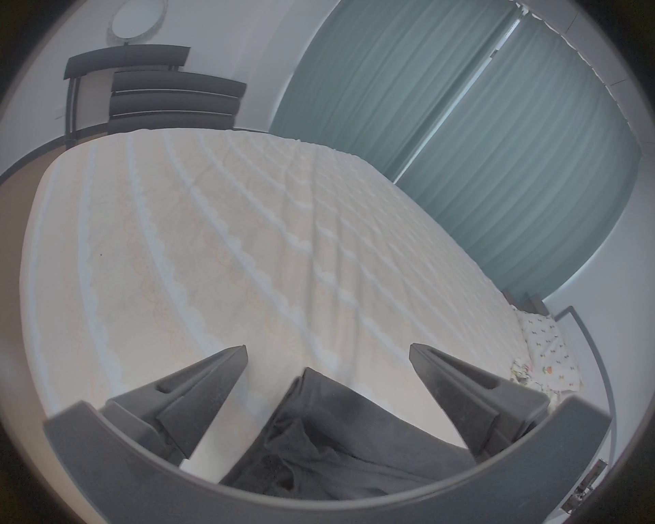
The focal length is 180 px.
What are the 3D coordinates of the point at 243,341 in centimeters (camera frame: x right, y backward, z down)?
(-6.9, -13.1, 6.5)

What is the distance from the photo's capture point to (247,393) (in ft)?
0.35

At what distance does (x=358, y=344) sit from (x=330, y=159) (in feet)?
2.23

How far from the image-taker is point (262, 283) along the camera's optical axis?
0.17 metres

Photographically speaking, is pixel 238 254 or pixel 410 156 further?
pixel 410 156

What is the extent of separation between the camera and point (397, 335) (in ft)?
0.73

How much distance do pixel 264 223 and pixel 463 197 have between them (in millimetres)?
1541

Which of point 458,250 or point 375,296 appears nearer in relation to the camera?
point 375,296

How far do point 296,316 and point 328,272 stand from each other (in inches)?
3.22

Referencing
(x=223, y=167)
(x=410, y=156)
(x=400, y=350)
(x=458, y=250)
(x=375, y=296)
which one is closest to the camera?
(x=400, y=350)

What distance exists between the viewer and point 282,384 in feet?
0.40

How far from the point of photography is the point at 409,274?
35.0cm

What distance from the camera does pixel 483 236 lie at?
1151 mm

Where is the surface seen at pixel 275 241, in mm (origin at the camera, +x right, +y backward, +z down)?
(-66, -222, -27)

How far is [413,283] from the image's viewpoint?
0.34 m

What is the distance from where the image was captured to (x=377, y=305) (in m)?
0.24

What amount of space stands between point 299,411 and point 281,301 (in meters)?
0.10

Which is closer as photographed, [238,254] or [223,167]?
[238,254]

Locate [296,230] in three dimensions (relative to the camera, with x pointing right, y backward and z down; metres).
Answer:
(-0.044, -0.254, -0.047)

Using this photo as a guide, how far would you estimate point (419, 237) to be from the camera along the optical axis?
0.56 meters

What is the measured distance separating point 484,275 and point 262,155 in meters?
1.36

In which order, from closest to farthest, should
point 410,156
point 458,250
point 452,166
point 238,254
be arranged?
point 238,254
point 458,250
point 452,166
point 410,156

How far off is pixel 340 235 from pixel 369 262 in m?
0.07
